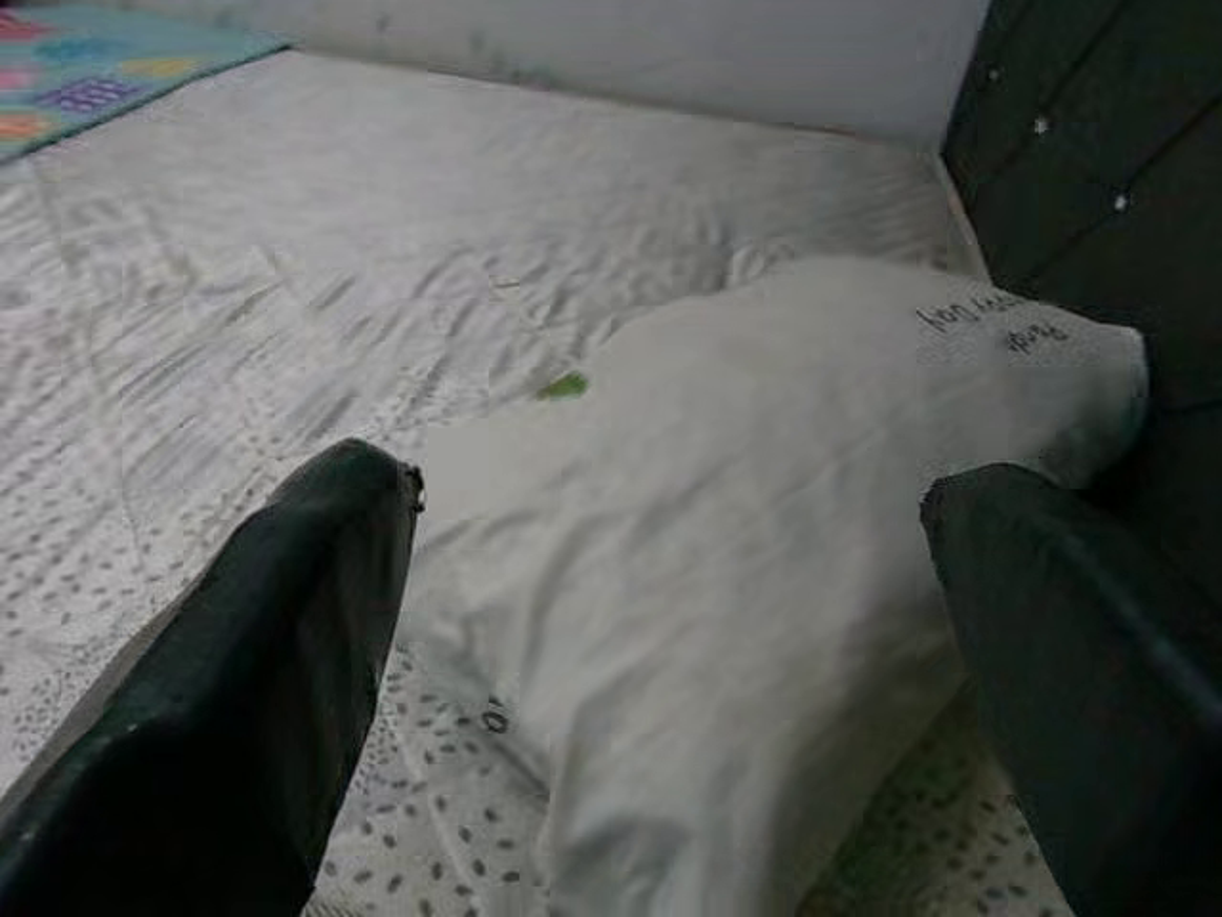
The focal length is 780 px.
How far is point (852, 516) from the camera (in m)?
0.40
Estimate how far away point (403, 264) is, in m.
0.87
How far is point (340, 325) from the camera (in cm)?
76.8
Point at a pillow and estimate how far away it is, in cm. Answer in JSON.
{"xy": [676, 562], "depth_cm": 37.2}
